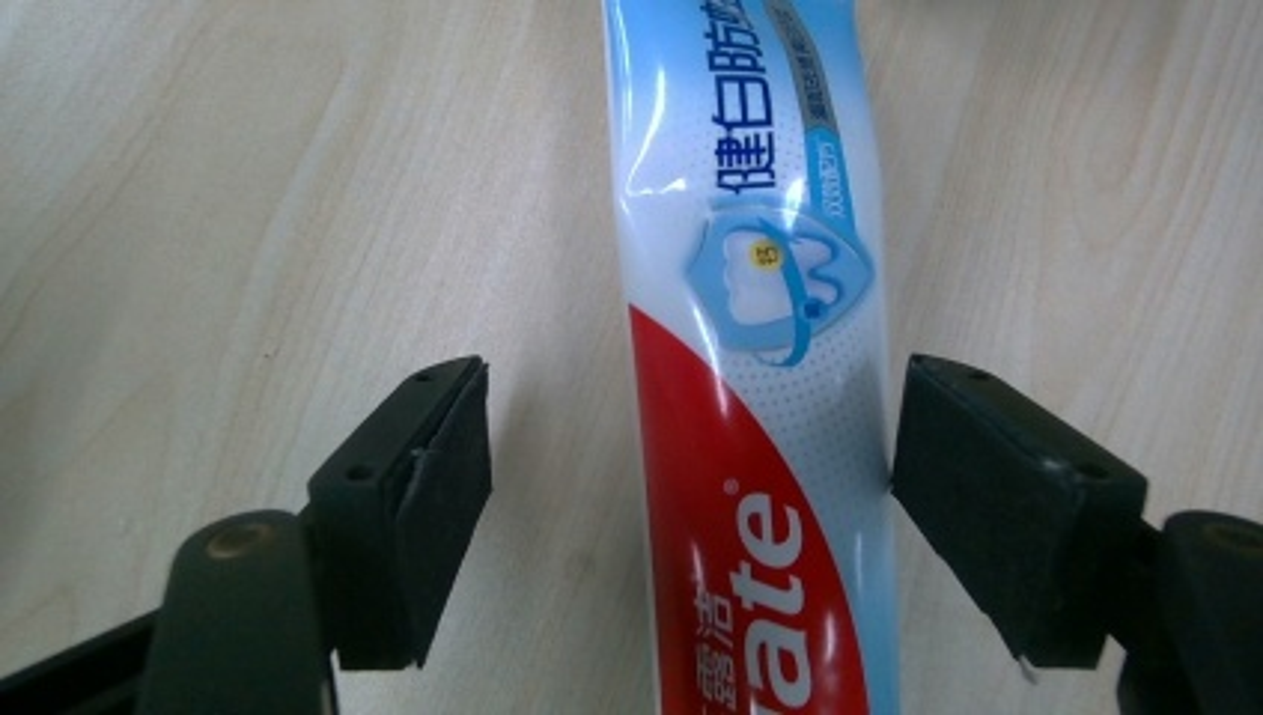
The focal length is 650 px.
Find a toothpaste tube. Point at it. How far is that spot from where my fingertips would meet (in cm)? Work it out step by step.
Where the fingertips would meet: pixel (687, 400), depth: about 11.4 cm
Toothpaste tube: pixel (749, 201), depth: about 11.2 cm
Ahead = object depth - fingertip depth = 11.2 - 11.4 = -0.2 cm
Right of the fingertips: about 1.1 cm
Down from the fingertips: about -3.5 cm
Distance = sqrt(ahead^2 + right^2 + down^2) = sqrt((-0.2)^2 + 1.1^2 + (-3.5)^2) = 3.7 cm
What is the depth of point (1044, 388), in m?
0.137
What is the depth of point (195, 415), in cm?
12.2
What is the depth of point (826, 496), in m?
0.100
